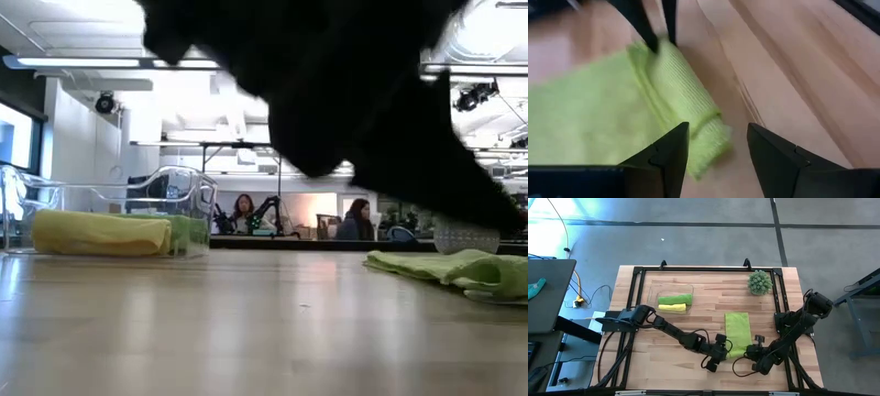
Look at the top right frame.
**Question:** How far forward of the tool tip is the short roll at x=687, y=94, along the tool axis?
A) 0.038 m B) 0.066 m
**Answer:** A

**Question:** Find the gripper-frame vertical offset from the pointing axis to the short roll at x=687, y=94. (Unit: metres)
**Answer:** Up: 0.012 m

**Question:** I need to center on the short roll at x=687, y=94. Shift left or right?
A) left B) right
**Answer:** A

